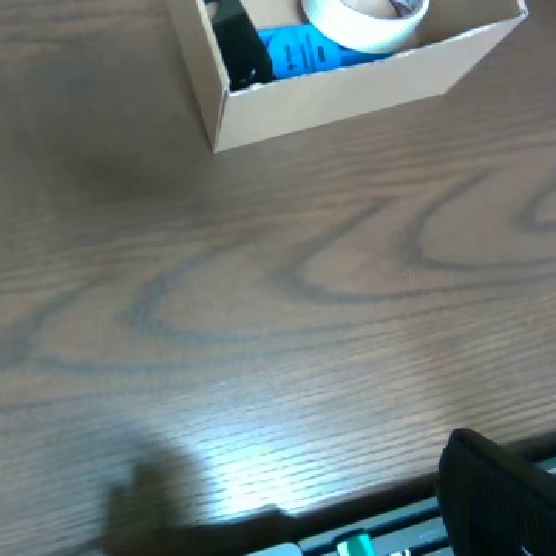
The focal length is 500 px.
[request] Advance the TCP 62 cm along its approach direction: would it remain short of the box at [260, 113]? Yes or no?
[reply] No.
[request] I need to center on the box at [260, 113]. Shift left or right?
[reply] Right.
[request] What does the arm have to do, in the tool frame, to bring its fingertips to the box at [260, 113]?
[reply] 3.5 cm right, 2.7 cm up, 25.5 cm forward.
